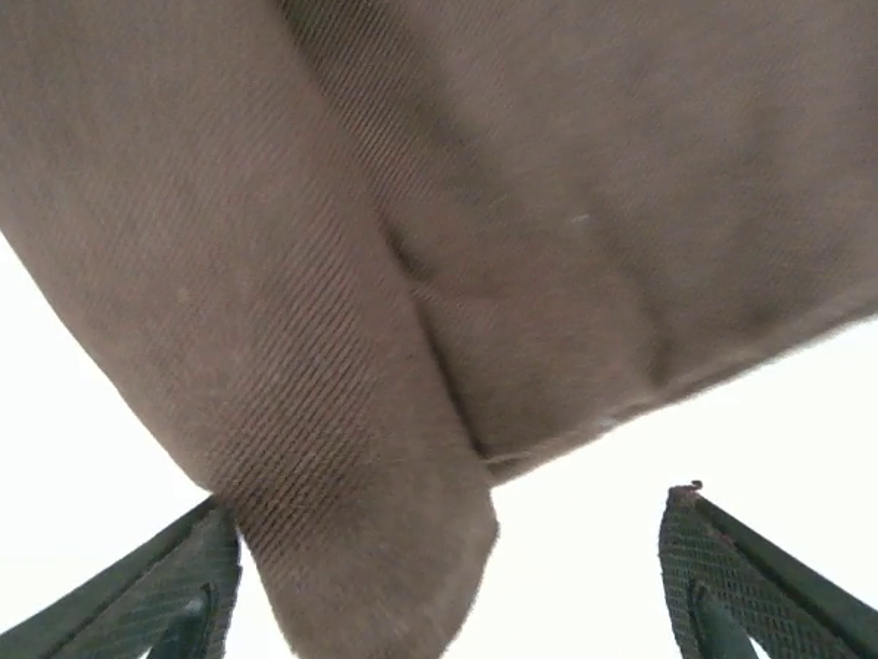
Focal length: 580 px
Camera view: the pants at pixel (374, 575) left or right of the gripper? Compared with the jaws, the pants at pixel (374, 575) is off to the left.
